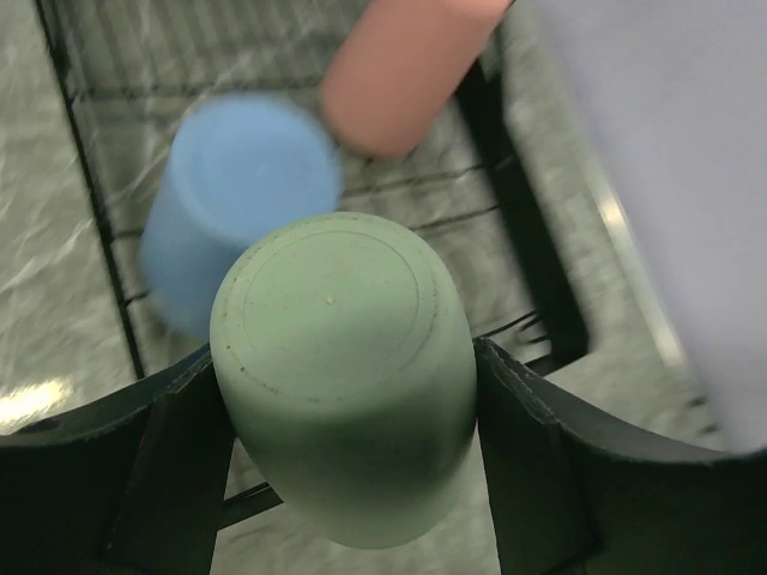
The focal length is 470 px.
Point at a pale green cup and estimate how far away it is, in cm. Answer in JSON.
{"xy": [342, 350], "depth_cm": 9.8}
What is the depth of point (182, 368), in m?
0.111
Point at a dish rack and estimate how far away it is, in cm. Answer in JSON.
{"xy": [137, 62], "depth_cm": 31.6}
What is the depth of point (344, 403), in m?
0.095
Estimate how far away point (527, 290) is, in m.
0.370
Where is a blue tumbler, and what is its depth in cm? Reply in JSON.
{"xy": [254, 167], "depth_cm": 16.6}
